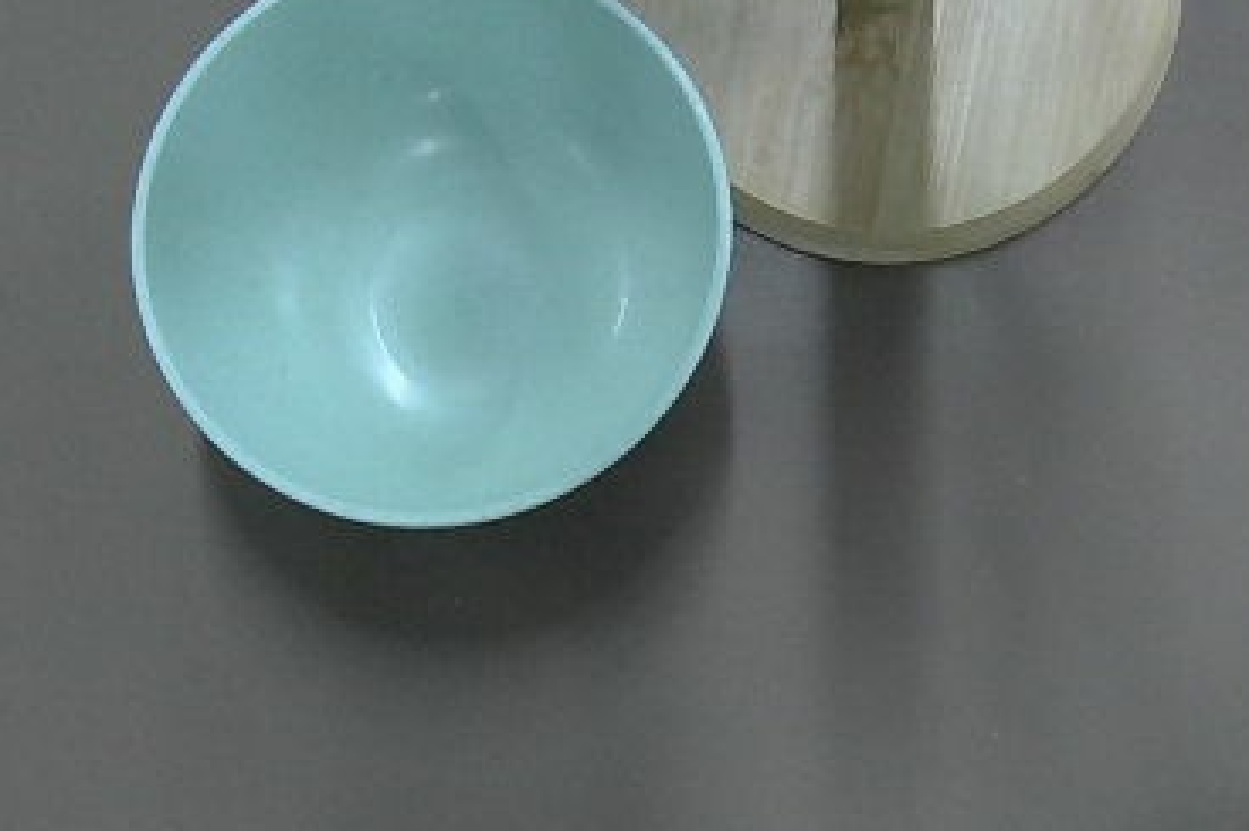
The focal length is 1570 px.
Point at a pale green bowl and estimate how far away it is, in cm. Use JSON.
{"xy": [432, 228], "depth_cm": 40.0}
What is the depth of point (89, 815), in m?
0.397
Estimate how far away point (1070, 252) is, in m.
0.406
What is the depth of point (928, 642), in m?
0.397
